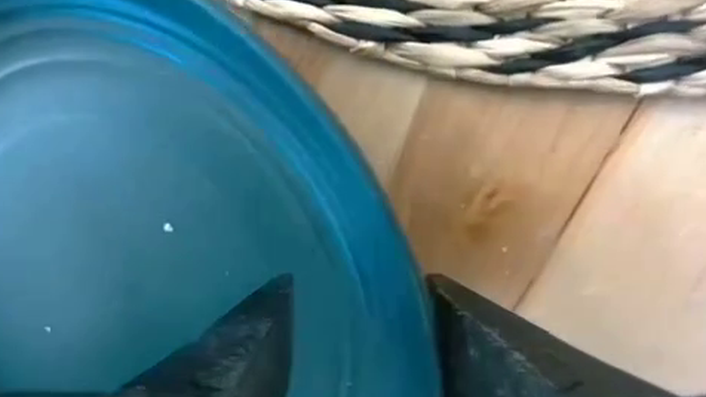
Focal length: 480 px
Tell me the distance from the camera to the spot at pixel x=315, y=151. In centimeters, please. Leave out the unit.
10.7
The spot at pixel x=98, y=18 from the spot at pixel x=525, y=126, distance? In centimeters, please. Leave out the unit.
9.8
Of the two, the spot at pixel x=568, y=89 and the spot at pixel x=221, y=348, which one is farther back?
spot at pixel x=568, y=89
Give me the range from the camera to the spot at pixel x=98, y=18. In centimeters, please. Leave out the unit.
10.7
20 cm — is the spot at pixel x=525, y=126 closer than that to the camera?
Yes.
Could you estimate how far the spot at pixel x=292, y=151 is from the camera? In centimeters, please. Leave out the unit.
10.9
